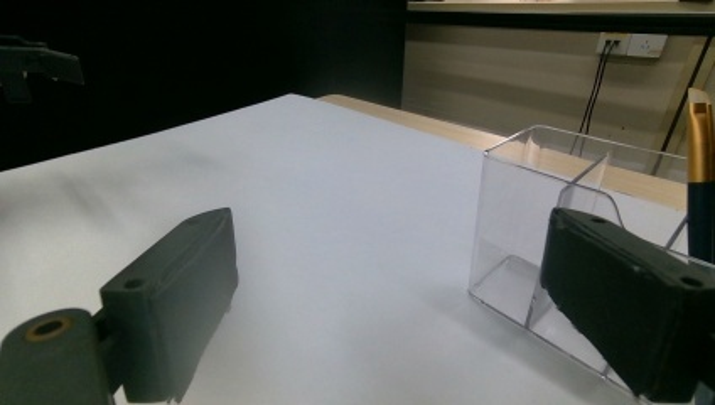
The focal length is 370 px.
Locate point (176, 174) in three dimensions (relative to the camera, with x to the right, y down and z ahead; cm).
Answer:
(-21.1, -3.1, 42.7)

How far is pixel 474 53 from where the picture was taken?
155.8 centimetres

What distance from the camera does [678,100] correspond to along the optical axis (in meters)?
1.138

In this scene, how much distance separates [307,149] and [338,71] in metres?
0.788

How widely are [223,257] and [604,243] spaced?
79mm

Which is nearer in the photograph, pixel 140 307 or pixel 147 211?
pixel 140 307

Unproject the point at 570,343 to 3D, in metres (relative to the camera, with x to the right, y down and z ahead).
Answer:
(0.114, 0.076, 0.195)

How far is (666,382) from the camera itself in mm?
63

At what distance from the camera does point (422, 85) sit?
182.7 cm

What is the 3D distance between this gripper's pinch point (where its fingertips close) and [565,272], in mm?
49

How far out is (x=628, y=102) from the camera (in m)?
1.231

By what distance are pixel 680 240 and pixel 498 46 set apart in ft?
5.008

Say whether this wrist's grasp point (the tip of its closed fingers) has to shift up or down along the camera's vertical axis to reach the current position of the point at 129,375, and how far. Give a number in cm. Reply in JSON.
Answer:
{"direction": "down", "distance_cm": 2.2}

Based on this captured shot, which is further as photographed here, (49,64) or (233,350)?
(49,64)

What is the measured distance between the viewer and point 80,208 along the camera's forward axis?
14.59 inches

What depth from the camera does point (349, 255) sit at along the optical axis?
28.4 cm

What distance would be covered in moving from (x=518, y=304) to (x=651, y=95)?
1359mm

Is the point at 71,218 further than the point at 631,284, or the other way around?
the point at 71,218

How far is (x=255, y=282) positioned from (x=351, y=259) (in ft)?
0.238

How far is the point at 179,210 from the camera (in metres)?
0.358

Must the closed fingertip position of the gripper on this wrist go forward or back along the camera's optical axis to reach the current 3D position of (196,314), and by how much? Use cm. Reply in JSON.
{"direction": "back", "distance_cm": 4.4}

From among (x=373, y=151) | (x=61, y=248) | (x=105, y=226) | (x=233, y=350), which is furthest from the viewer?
(x=373, y=151)

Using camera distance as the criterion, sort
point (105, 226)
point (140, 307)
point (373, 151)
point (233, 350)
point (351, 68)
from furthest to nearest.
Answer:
point (351, 68), point (373, 151), point (105, 226), point (233, 350), point (140, 307)

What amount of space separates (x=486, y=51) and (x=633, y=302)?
65.38 inches

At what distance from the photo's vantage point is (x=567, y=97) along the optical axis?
1.361m

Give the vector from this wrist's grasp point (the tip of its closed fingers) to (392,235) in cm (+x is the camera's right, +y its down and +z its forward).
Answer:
(2.0, 2.1, 19.1)

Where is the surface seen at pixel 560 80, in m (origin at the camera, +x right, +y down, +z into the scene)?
(0.758, -0.452, 1.355)
